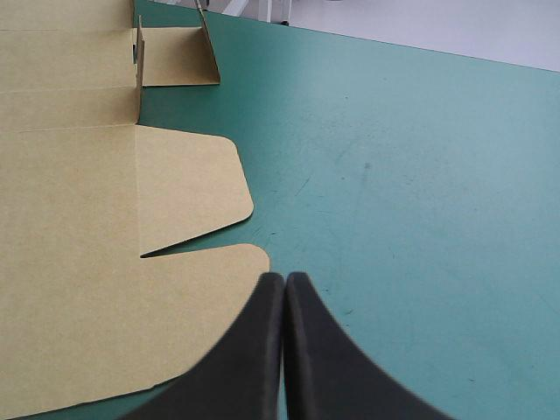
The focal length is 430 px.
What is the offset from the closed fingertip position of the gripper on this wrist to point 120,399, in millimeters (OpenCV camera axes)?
(-94, 90, 133)

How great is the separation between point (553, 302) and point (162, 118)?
0.409 m

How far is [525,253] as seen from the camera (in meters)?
0.373

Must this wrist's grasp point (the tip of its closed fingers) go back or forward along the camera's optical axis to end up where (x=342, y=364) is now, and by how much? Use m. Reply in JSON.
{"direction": "back", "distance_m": 0.047}

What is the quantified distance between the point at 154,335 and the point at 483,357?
0.725 ft

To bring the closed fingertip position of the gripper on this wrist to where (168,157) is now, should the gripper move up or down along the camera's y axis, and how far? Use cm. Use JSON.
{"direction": "up", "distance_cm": 6.5}

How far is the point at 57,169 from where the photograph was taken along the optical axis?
0.403 meters

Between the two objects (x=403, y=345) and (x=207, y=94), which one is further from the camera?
(x=207, y=94)

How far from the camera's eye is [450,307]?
324 millimetres

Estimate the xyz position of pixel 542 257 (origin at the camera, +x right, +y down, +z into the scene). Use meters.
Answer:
(0.224, 0.058, 0.371)

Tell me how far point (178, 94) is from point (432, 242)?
0.342 meters

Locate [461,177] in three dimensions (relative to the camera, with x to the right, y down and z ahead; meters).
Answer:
(0.188, -0.013, 0.449)

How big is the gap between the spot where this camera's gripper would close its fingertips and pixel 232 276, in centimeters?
21.2

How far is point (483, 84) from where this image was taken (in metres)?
0.625

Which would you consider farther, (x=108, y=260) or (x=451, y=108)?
(x=451, y=108)

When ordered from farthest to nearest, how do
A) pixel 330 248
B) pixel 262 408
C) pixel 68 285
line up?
pixel 330 248
pixel 68 285
pixel 262 408

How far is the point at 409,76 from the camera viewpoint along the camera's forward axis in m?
0.624

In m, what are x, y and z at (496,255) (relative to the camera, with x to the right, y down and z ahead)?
(0.184, 0.056, 0.368)

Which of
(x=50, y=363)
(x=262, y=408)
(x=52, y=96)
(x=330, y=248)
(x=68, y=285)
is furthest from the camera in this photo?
(x=52, y=96)

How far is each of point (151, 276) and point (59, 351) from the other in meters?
0.074

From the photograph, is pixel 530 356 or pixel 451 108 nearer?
pixel 530 356

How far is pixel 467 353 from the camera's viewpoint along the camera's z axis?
296 millimetres

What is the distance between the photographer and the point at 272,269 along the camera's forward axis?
337 millimetres

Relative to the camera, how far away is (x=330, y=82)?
58.8 centimetres

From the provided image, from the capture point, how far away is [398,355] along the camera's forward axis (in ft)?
0.953

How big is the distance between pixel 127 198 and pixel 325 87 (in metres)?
0.312

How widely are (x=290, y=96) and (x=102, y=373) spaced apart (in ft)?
1.270
